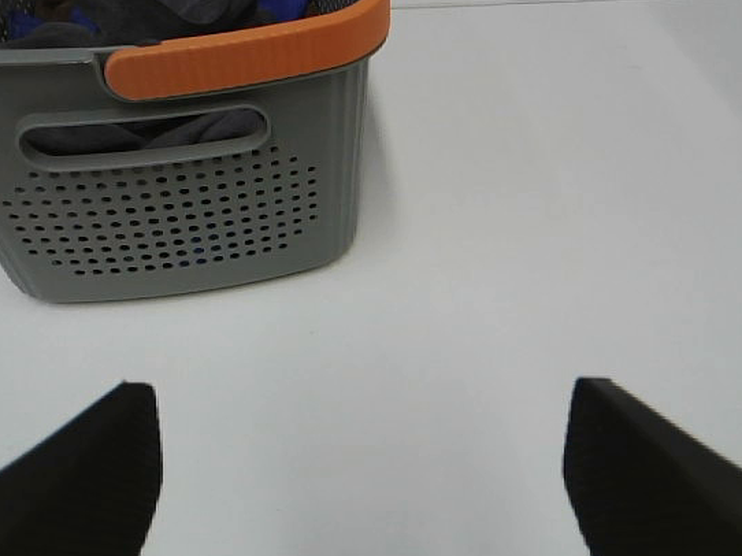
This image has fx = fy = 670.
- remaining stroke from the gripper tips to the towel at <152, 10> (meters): 0.361
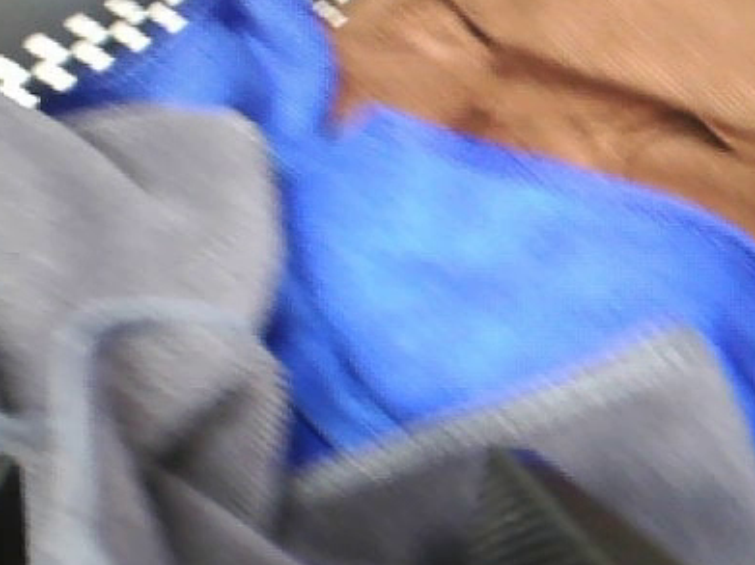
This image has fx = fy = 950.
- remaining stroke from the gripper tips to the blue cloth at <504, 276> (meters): 0.096
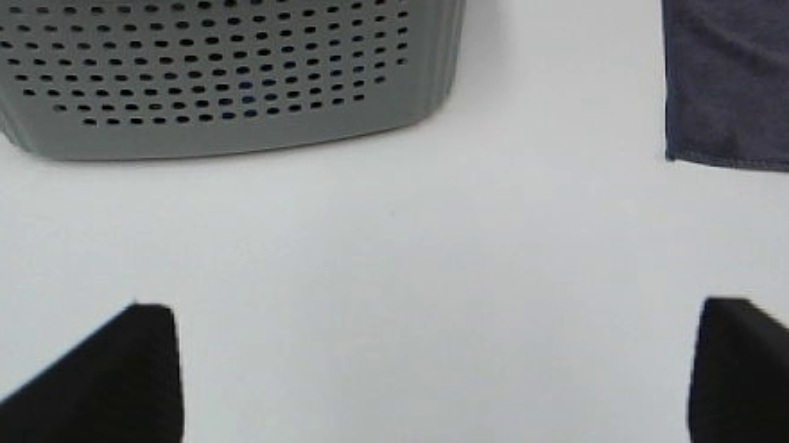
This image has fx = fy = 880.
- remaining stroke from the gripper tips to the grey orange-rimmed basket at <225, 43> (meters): 0.262
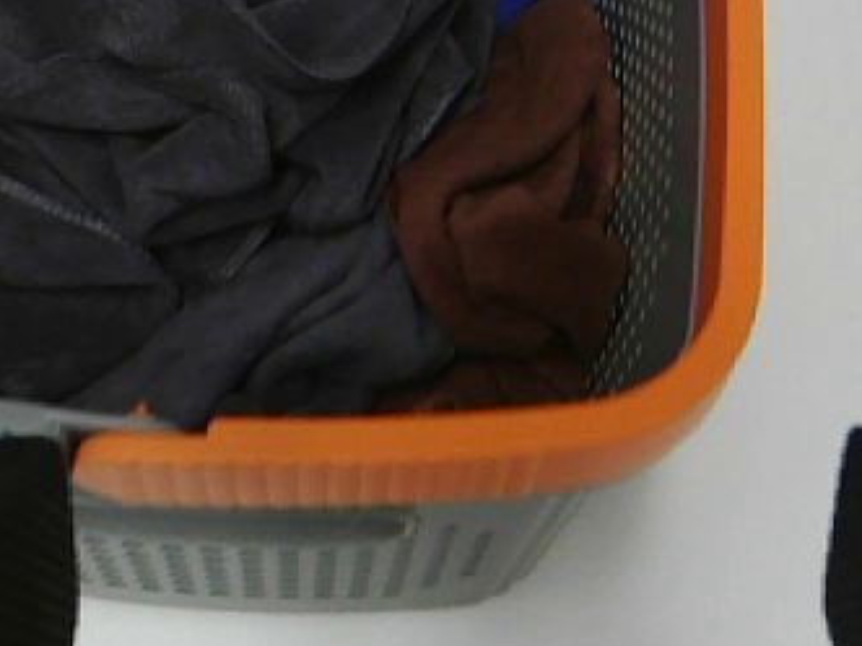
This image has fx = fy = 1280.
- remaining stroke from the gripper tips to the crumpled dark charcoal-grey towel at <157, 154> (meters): 0.274
